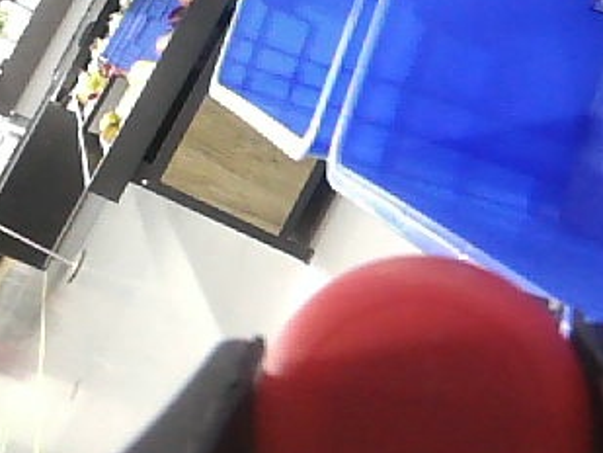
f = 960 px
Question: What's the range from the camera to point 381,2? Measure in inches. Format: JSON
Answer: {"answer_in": 22}

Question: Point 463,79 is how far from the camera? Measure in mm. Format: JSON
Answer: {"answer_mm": 583}

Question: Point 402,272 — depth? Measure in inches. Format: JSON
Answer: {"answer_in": 4}

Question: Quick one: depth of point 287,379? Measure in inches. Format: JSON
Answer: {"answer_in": 4}

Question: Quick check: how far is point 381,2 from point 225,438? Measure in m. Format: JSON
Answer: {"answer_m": 0.50}

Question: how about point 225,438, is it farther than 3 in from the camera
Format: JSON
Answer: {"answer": true}

